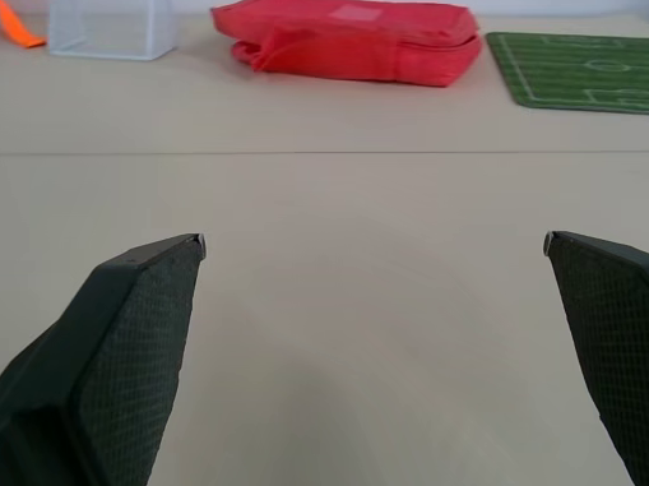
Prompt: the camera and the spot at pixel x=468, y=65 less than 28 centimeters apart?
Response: No

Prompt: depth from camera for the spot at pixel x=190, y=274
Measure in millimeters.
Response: Approximately 97 millimeters

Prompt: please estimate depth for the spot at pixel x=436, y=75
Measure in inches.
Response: Approximately 16.1 inches

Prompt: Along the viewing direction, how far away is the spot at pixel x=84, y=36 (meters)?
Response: Approximately 0.503 meters

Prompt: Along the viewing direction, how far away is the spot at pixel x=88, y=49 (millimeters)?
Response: Approximately 487 millimeters

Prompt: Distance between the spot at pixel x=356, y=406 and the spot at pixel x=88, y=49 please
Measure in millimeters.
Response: Approximately 478 millimeters

